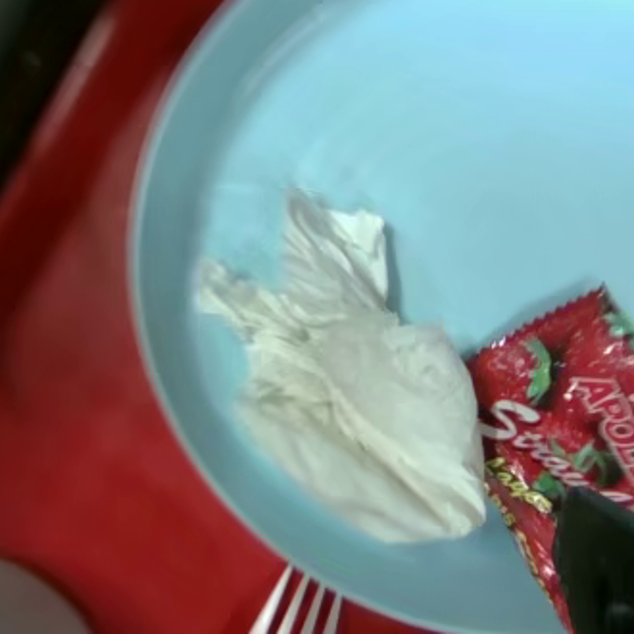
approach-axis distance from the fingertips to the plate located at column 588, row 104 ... 95 millimetres
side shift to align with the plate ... Right: 86 millimetres
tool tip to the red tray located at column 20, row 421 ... 125 millimetres
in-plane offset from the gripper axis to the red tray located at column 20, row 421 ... Left: 74 millimetres / down: 48 millimetres
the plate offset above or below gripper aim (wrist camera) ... Up: 47 millimetres
